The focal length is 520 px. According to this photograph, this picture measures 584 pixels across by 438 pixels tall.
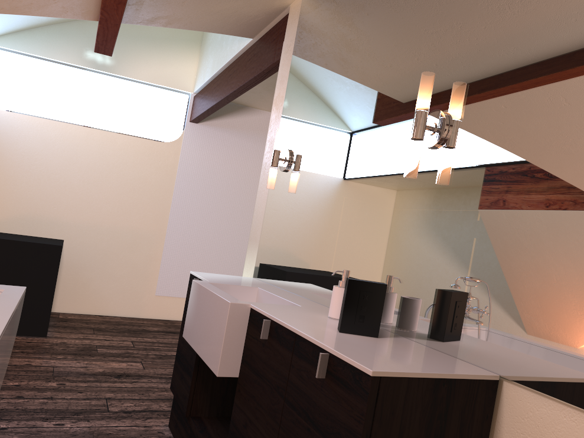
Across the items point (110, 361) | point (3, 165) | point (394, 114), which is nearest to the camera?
point (394, 114)

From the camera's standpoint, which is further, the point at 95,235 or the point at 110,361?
the point at 95,235

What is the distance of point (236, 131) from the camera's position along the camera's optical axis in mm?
6023

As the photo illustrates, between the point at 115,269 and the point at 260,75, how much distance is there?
2.90 metres

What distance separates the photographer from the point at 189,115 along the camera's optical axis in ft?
19.1

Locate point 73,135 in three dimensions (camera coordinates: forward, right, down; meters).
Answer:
(5.36, -2.22, -0.85)

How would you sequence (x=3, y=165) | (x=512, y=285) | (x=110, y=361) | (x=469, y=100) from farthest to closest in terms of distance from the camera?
(x=3, y=165)
(x=110, y=361)
(x=469, y=100)
(x=512, y=285)

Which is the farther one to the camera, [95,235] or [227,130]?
[227,130]

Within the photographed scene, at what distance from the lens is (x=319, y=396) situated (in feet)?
4.33

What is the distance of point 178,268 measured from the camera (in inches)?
228

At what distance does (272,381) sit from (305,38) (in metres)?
1.99

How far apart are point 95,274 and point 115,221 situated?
1.95ft

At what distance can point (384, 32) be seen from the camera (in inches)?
83.1

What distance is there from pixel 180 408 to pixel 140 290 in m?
3.19

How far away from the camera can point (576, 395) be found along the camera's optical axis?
107 centimetres

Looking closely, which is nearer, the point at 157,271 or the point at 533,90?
the point at 533,90

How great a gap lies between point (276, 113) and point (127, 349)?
7.85ft

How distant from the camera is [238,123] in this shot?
603 centimetres

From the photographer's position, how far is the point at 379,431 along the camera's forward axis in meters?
1.14

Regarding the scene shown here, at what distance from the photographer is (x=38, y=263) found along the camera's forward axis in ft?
13.9

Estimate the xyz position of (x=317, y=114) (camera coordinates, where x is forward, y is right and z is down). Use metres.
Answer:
(2.55, 0.13, -0.51)

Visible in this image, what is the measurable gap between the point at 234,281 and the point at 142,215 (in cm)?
331

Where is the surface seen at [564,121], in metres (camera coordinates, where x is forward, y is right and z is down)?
(1.23, 0.63, -0.23)
